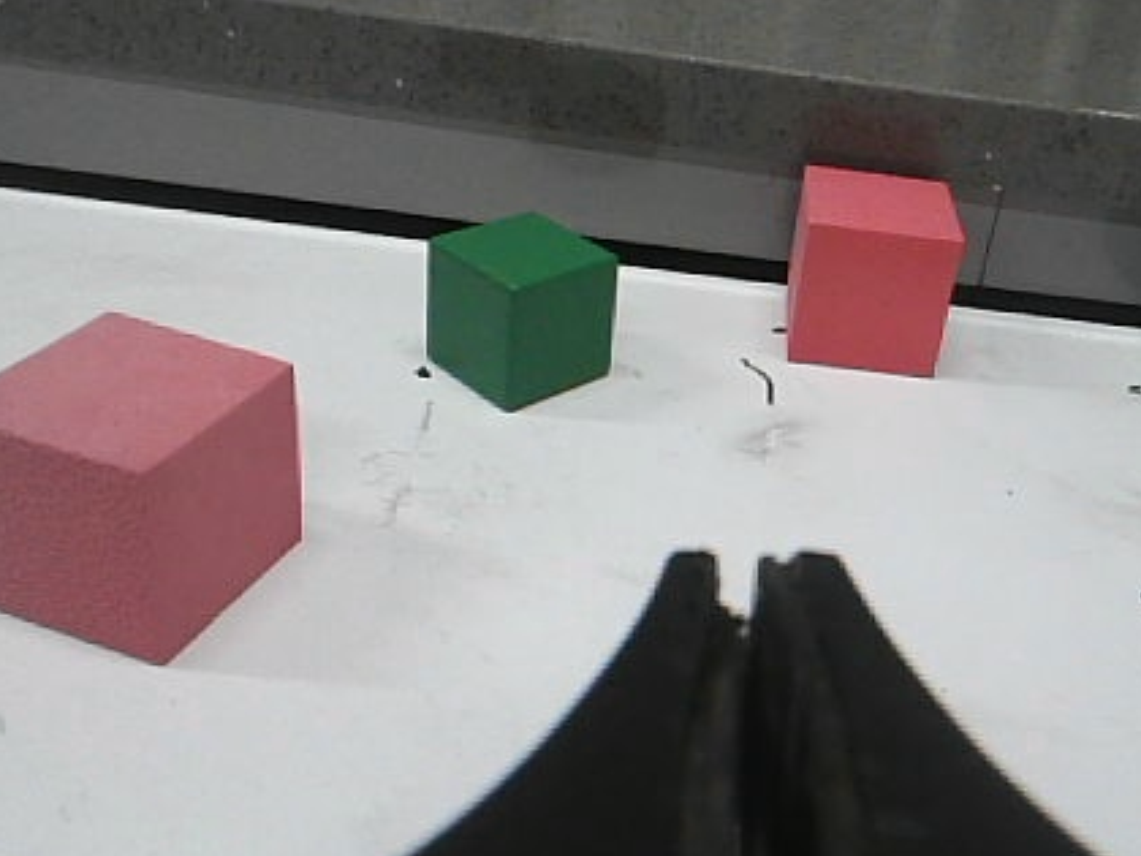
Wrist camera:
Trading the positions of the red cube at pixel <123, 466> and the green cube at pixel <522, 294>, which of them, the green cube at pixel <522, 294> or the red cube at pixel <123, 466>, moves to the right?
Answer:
The red cube.
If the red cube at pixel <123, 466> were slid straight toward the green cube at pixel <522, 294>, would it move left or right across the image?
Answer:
Right.
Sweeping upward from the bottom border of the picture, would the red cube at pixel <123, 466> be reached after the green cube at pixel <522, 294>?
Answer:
No.
